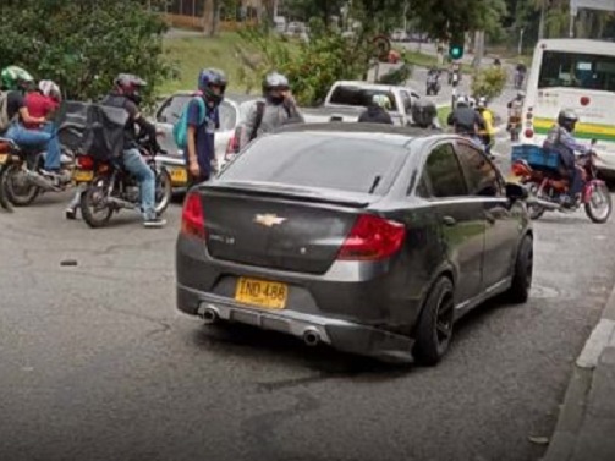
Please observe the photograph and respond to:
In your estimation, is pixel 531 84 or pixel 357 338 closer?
pixel 357 338

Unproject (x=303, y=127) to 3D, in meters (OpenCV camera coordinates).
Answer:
(-0.03, -0.74, 8.05)

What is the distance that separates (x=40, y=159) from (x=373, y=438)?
8172 millimetres

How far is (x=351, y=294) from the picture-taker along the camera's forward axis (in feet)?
21.9

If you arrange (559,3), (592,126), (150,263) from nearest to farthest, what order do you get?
(150,263), (592,126), (559,3)

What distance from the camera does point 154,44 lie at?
17002 millimetres

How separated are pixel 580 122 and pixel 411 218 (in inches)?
589

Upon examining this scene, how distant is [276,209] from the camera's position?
686 centimetres

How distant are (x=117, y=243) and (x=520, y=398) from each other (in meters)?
5.55

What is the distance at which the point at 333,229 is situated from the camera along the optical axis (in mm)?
6702

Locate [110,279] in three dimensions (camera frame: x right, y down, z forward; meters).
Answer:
(-1.67, 0.41, 9.44)

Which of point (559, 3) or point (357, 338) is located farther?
point (559, 3)

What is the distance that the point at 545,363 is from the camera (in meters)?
7.66

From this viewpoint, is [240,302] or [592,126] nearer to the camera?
[240,302]

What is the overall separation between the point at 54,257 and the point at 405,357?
4.40 meters

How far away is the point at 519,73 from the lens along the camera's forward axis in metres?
60.7

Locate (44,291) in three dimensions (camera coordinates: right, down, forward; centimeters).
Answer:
(-207, 48, 875)

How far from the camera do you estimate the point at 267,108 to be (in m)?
11.9

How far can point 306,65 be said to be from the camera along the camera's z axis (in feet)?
79.6

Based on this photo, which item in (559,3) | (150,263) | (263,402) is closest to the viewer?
(263,402)

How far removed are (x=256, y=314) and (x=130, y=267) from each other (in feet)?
11.1

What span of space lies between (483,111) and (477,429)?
54.7ft

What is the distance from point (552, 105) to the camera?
839 inches
